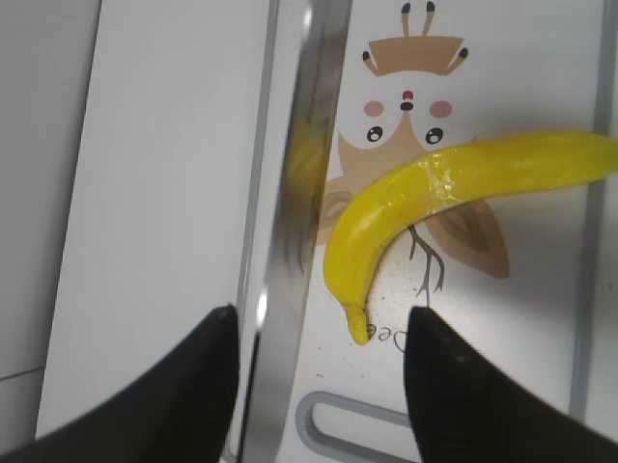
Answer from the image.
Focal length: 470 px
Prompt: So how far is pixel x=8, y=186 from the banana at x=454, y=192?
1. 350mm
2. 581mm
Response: 1.

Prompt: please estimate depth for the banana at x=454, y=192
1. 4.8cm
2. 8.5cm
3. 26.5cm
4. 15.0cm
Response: 3.

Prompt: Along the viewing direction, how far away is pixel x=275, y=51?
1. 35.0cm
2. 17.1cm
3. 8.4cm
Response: 1.

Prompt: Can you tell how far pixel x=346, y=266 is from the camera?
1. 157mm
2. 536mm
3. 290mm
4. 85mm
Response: 3.

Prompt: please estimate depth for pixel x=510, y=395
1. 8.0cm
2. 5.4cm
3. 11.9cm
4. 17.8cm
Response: 1.

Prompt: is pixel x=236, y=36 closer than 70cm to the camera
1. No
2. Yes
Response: 2.

